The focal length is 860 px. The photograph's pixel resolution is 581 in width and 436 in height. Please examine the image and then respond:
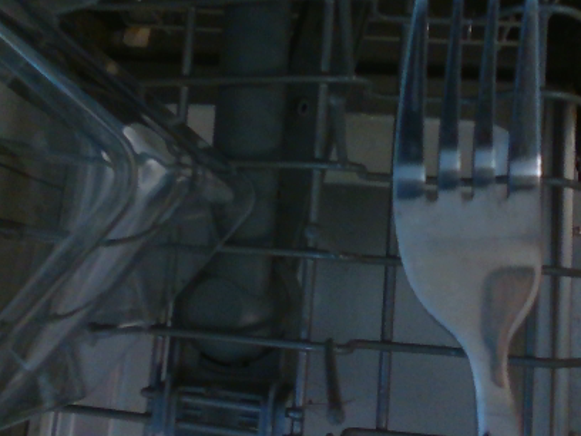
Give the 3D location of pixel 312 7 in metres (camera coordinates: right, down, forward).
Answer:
(0.008, -0.074, 0.299)

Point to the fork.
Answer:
(470, 247)

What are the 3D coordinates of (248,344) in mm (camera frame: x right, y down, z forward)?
(-14, 41, 286)

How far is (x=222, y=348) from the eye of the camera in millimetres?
288

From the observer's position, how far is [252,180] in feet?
0.935

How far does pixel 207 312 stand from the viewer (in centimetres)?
28.4

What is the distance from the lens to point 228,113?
0.952 feet

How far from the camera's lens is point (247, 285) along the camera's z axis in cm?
28.3

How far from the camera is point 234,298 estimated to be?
0.925 feet

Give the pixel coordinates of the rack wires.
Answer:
(269,254)

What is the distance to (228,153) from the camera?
28.8cm

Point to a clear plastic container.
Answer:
[0,218]

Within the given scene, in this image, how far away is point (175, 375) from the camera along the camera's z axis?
0.956 ft
